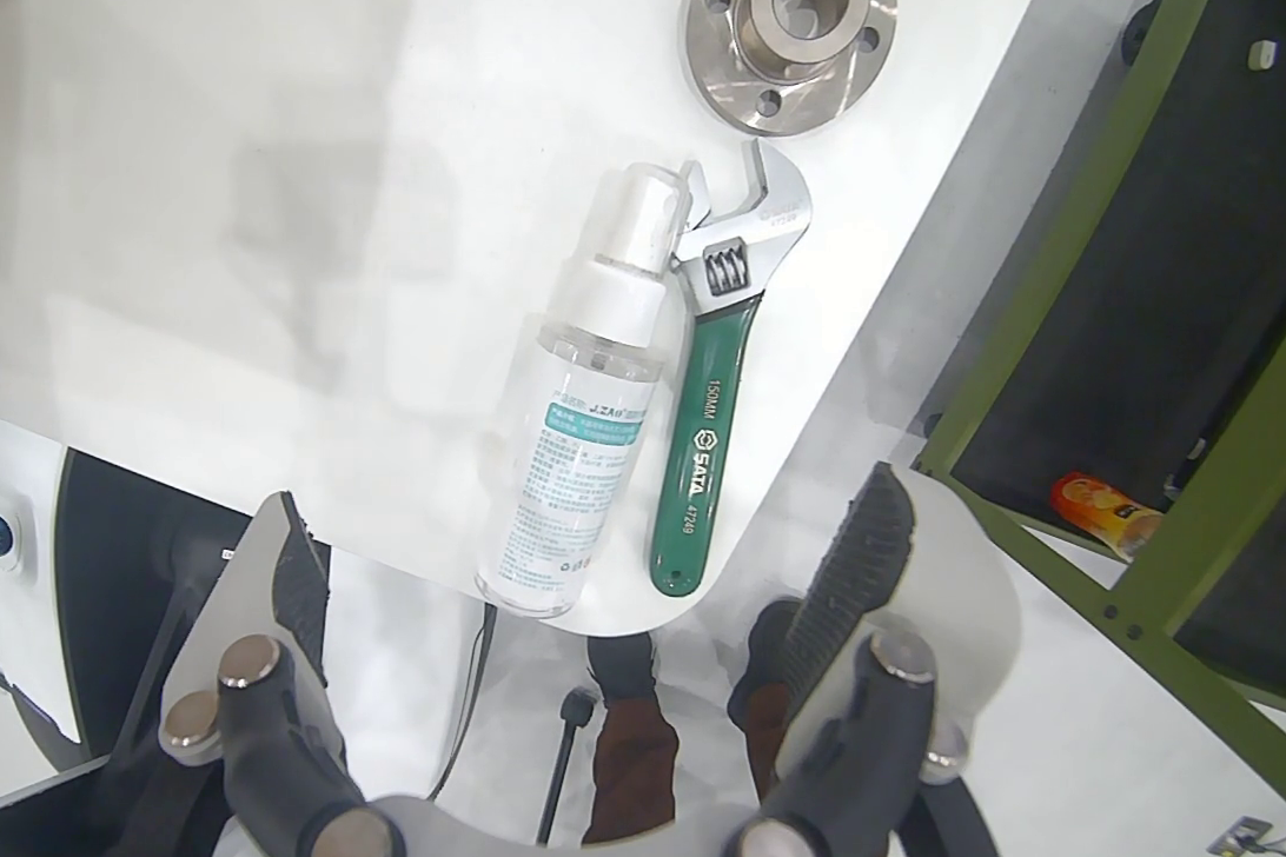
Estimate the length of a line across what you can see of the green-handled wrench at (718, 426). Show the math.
Physical size ≈ 15.1 cm
Edge pixels: (698, 585), (754, 141)
Size in pixels = sqrt((754 - 698)^2 + (585 - 141)^2) = 448 px
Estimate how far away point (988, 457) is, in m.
0.69
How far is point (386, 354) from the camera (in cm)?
20.0
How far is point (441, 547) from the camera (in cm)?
22.9
